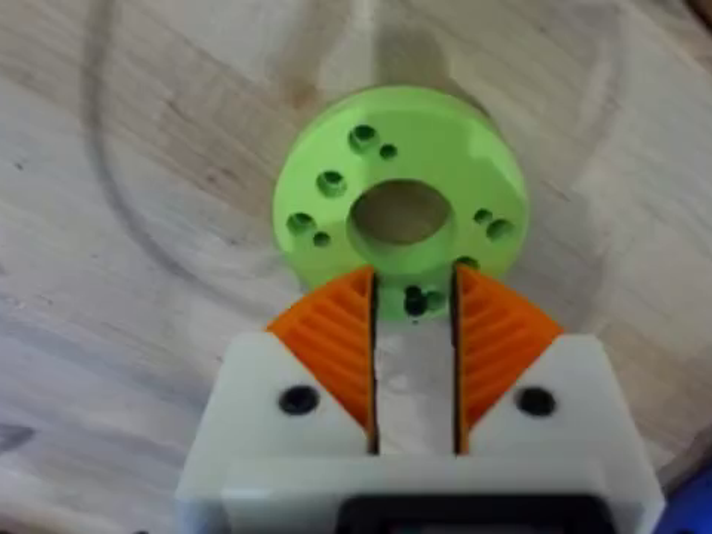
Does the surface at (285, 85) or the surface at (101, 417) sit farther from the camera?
surface at (101, 417)
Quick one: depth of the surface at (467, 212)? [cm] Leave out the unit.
18.8
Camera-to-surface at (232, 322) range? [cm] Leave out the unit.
24.1
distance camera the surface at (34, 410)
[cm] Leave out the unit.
27.7
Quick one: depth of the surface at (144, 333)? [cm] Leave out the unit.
24.6
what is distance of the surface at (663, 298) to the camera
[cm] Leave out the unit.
22.5
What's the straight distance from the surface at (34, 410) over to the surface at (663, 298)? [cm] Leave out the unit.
29.7
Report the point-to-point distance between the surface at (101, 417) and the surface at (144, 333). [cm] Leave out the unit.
6.4
